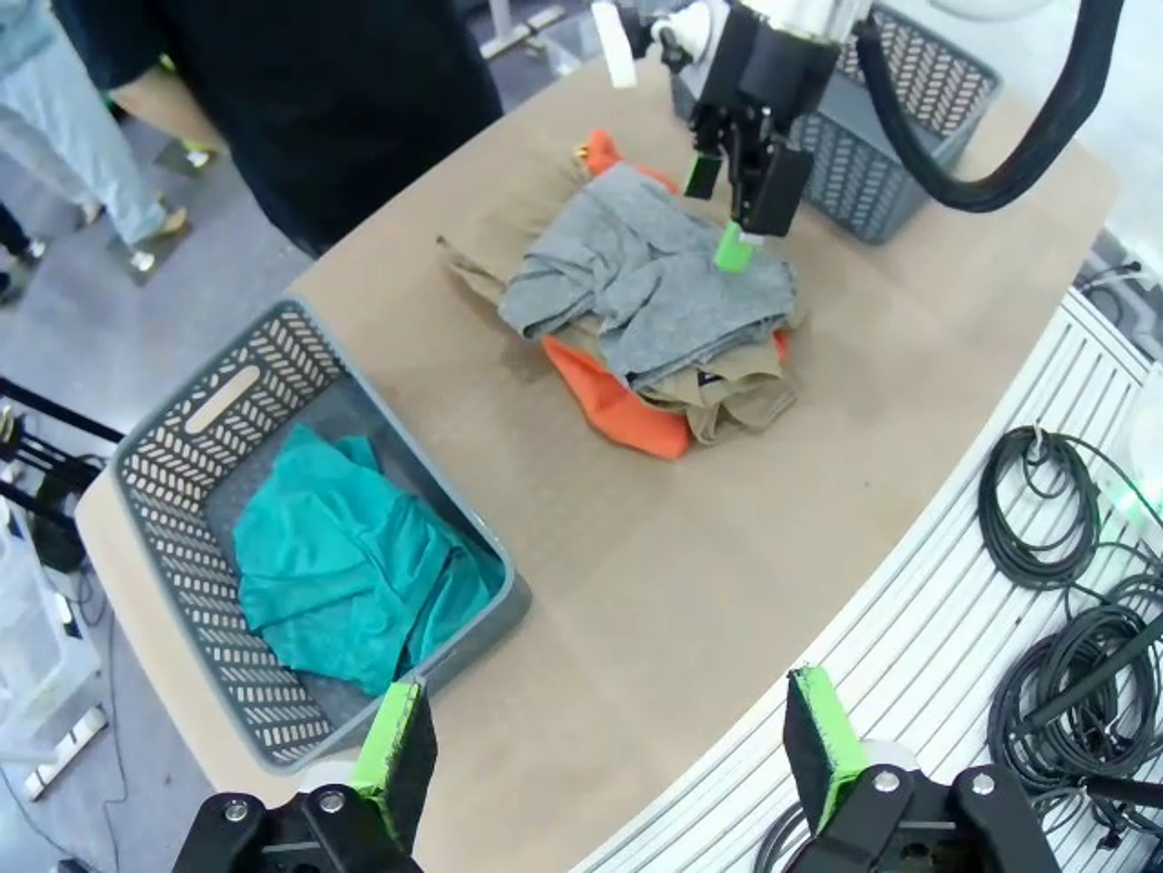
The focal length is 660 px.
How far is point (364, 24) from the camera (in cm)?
56.3
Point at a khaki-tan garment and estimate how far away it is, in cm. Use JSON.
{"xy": [486, 253], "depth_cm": 53.0}
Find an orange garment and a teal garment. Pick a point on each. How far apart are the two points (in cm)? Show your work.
Orange garment: pixel (611, 408), depth ≈ 52.3 cm
Teal garment: pixel (360, 582), depth ≈ 47.5 cm
Difference in the image plane ≈ 23.5 cm
Depth difference = 52.3 − 47.5 = 4.8 cm
Straight-line distance = √(difference in the image plane² + depth difference²) = √(23.5² + 4.8²) = 24.0 cm
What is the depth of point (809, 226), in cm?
59.2
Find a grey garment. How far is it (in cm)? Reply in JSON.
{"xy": [627, 259], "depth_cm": 50.1}
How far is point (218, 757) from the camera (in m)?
0.486
